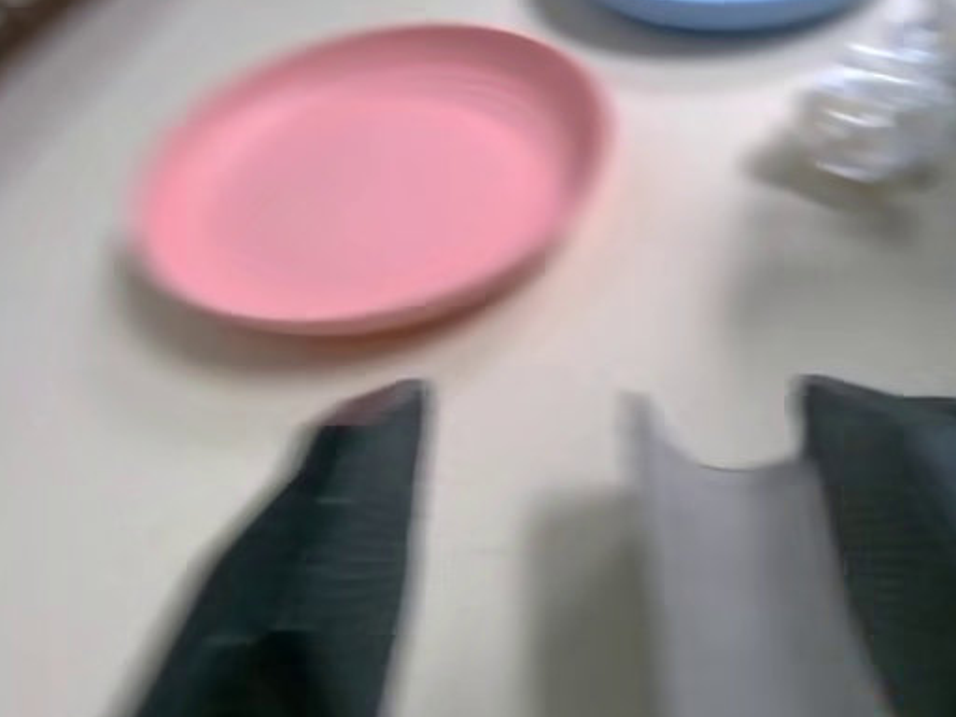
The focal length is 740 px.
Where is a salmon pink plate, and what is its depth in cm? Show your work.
Pixel: (290, 238)
Opposite edges: (136, 234), (609, 129)
Span in pixels = √((609 - 136)² + (234 - 129)²) = 485 px
Real span ≈ 19.1 cm
Depth = focal length × real span / span in pixels = 740 × 19.1 / 485 = 29.1 cm
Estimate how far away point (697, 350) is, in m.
0.235
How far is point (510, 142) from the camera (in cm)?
31.7
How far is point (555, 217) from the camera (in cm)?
28.2
